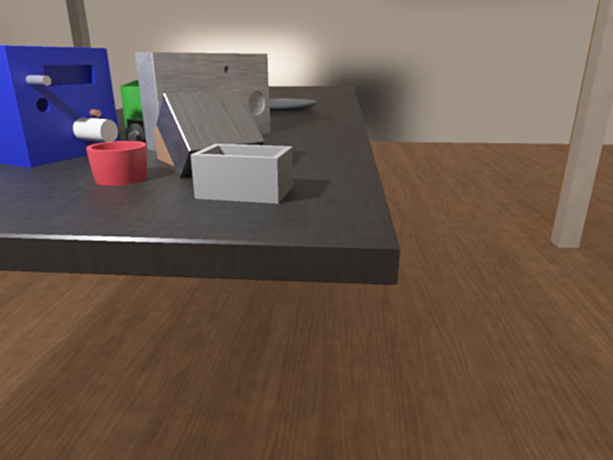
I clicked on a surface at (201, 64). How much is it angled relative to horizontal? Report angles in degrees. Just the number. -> 90
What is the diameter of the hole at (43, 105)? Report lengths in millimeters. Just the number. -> 17
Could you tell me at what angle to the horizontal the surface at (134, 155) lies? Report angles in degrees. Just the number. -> 88
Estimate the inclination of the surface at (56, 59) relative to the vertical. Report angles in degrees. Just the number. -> 0
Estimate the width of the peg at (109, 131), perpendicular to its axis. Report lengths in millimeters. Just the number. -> 28
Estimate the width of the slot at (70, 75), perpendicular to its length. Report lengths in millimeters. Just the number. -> 23
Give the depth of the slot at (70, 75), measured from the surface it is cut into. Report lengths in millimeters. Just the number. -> 12
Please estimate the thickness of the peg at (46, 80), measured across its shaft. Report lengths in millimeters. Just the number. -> 10
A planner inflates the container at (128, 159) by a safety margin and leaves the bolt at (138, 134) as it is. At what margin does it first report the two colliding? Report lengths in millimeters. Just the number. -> 160
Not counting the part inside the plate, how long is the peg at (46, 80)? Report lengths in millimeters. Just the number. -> 27
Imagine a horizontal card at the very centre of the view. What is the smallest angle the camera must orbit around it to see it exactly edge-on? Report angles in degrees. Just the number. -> 21
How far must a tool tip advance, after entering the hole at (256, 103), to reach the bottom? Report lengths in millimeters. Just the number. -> 4
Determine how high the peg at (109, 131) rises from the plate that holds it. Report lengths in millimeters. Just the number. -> 46
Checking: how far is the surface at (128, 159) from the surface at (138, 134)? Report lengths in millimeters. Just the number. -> 234
